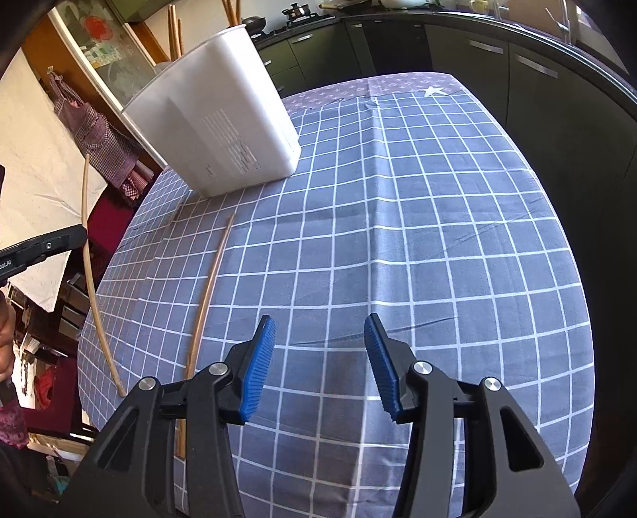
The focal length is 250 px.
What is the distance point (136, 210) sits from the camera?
4.154 ft

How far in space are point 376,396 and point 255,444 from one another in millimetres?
83

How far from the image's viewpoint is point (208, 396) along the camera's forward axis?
0.064 m

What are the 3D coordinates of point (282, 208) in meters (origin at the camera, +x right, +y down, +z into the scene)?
(-0.031, -0.048, 0.213)

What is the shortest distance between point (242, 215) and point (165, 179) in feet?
0.999

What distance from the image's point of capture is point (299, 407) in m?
0.127

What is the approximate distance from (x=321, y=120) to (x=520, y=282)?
11.38 inches

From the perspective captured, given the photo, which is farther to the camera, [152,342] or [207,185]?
[207,185]

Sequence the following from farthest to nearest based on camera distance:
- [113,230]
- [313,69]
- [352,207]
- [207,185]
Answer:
[313,69] → [113,230] → [207,185] → [352,207]

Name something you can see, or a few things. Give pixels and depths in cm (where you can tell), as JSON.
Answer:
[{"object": "holder", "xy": [215, 120], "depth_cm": 17.6}, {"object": "held chopstick", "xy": [90, 279]}]

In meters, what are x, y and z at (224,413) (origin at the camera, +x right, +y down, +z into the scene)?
(-0.029, 0.048, 0.063)

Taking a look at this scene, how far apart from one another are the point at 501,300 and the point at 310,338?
0.122m

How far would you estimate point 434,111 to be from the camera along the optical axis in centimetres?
22.5

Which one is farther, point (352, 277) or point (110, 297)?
point (110, 297)

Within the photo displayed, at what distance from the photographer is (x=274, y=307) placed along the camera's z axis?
0.549 feet

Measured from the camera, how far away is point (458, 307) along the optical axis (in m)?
0.124

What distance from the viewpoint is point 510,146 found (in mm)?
164

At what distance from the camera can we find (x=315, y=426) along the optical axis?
0.387 feet
